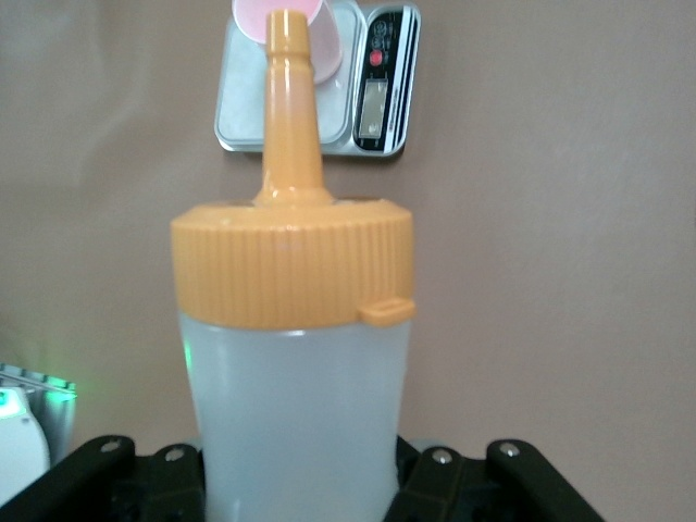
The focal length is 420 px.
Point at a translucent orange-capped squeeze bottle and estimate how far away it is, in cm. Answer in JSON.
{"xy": [294, 276], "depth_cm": 8.0}
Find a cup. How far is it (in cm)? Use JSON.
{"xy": [330, 49], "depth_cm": 36.5}
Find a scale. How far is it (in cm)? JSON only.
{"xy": [363, 102], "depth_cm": 40.1}
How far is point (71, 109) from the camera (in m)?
0.551
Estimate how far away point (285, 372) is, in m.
0.089
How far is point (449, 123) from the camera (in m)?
0.395
